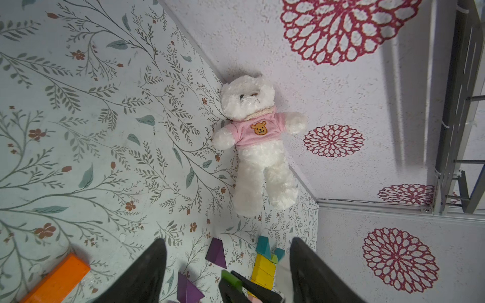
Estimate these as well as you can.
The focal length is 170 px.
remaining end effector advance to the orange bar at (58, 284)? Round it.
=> 4 centimetres
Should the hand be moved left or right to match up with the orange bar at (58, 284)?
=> left
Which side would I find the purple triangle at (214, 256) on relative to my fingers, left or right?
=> left
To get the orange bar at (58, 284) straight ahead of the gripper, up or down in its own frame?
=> down
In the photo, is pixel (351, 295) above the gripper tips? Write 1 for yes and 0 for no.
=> 0
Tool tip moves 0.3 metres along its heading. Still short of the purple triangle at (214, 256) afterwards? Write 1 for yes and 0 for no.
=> 0
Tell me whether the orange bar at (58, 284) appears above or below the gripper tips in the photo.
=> below
